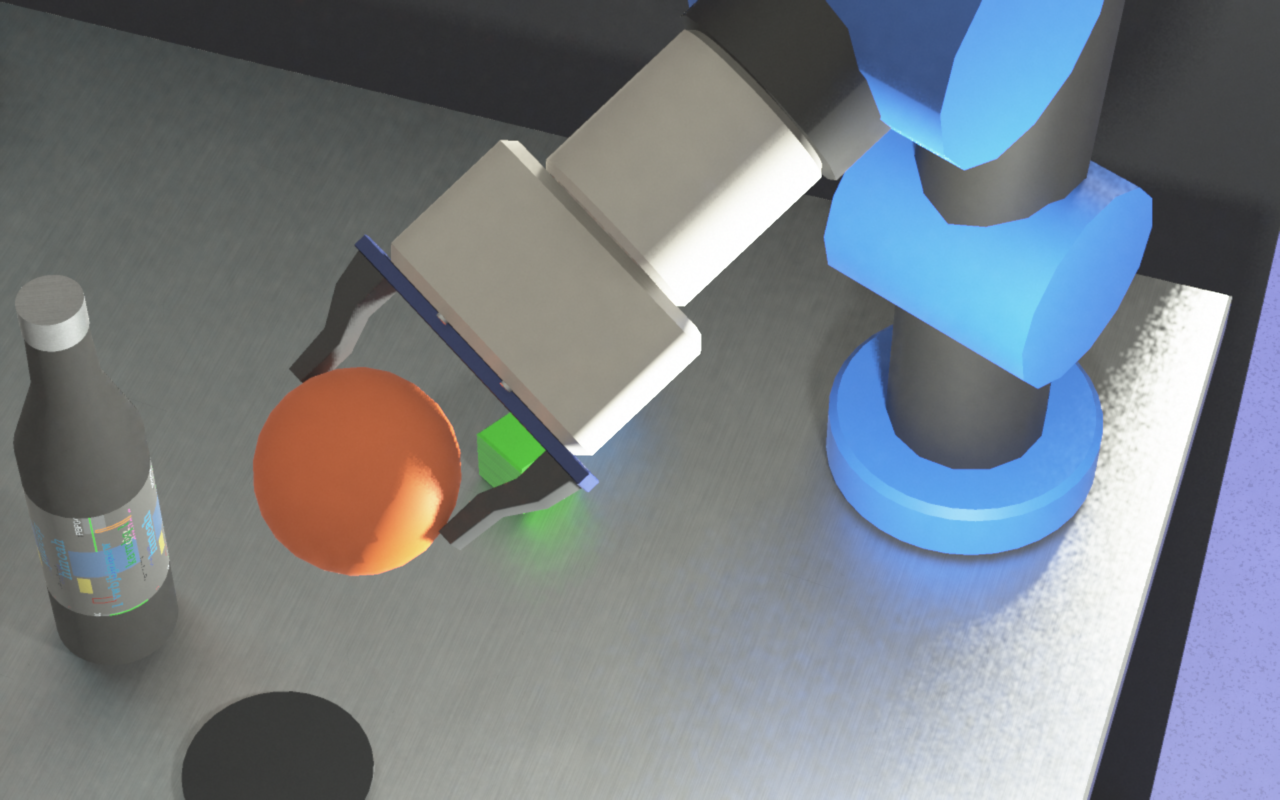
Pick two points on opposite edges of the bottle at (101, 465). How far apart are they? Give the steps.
Real size ~ 5.9 cm
Opposite edges: (21, 482), (149, 456)
Size in pixels = sqrt((149 - 21)**2 + (482 - 456)**2) = 131 px
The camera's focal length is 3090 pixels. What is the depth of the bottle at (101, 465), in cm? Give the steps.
Distance from the camera = focal length * real size / size in pixels = 3090 * 5.9 / 131 = 139.2 cm
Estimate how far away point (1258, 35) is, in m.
1.761
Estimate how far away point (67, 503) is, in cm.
141.0
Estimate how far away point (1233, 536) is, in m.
2.534
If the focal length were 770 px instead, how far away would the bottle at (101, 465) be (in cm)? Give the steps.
Distance from the camera = focal length * real size / size in pixels = 770 * 5.9 / 131 = 34.7 cm
